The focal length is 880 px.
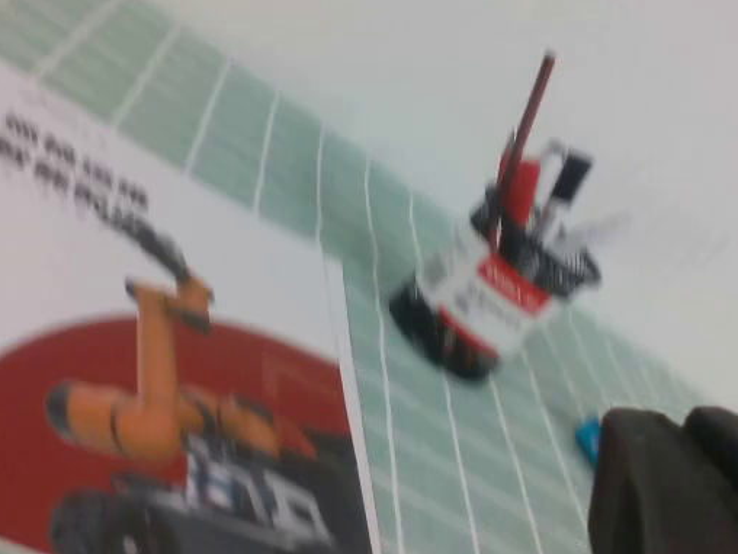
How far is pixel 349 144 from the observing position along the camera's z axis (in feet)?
2.608

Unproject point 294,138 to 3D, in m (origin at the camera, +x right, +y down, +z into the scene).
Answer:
(-0.060, -0.110, 0.702)

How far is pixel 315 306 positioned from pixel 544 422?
0.188m

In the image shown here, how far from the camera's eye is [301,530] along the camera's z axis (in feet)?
1.093

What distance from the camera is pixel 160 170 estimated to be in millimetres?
495

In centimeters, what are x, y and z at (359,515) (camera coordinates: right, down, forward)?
(-0.4, 9.9, 36.5)

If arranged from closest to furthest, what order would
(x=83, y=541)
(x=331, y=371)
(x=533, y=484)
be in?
(x=83, y=541)
(x=331, y=371)
(x=533, y=484)

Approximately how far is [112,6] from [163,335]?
0.385m

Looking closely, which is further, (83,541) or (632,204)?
(632,204)

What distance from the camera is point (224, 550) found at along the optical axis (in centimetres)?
29.9

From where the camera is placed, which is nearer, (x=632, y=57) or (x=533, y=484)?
(x=533, y=484)

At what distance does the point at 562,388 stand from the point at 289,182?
25.1cm

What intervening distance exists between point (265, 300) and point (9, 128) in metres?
0.149

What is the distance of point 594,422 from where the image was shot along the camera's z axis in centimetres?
61.8

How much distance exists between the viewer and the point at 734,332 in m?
0.896

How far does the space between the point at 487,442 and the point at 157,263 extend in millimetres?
213

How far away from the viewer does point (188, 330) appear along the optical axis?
0.387 m

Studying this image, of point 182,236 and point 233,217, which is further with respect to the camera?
point 233,217

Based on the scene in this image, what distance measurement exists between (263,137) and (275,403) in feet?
1.039

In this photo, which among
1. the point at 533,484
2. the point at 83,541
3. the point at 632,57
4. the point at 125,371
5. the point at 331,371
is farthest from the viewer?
the point at 632,57

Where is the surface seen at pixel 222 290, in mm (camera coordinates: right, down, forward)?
(-72, 6, 435)

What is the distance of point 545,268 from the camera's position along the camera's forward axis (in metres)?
0.510

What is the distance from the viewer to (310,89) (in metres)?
0.781
